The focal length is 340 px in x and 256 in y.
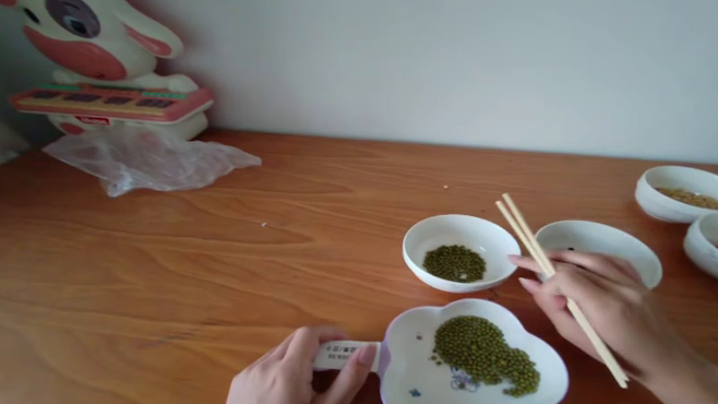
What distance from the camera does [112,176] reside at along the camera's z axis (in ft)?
1.51

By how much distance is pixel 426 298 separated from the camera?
1.122 feet

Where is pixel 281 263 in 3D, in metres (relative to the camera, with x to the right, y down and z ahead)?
(-0.087, 0.095, 0.387)

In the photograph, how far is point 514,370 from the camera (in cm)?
26.2

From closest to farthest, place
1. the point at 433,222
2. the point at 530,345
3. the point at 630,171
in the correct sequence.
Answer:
the point at 530,345 < the point at 433,222 < the point at 630,171

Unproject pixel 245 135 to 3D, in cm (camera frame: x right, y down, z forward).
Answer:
(-20.3, -15.8, 65.8)

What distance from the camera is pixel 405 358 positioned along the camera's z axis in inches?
11.01

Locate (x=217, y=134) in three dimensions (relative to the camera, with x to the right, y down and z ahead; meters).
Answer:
(-0.258, -0.161, 0.669)

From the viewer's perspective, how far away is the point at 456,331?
297 millimetres

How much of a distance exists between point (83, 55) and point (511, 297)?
0.71 meters

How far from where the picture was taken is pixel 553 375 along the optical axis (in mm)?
241

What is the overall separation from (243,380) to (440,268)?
0.736ft

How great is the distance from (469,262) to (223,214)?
0.33m

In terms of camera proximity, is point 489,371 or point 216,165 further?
point 216,165

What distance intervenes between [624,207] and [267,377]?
51.2cm

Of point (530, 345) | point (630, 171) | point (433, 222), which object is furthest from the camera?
point (630, 171)

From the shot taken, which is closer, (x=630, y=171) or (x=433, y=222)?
(x=433, y=222)

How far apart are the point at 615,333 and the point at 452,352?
0.13 meters

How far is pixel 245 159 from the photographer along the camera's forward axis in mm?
550

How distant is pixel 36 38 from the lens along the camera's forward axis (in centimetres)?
54.0

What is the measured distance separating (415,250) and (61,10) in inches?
23.38

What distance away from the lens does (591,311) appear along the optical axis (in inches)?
8.82
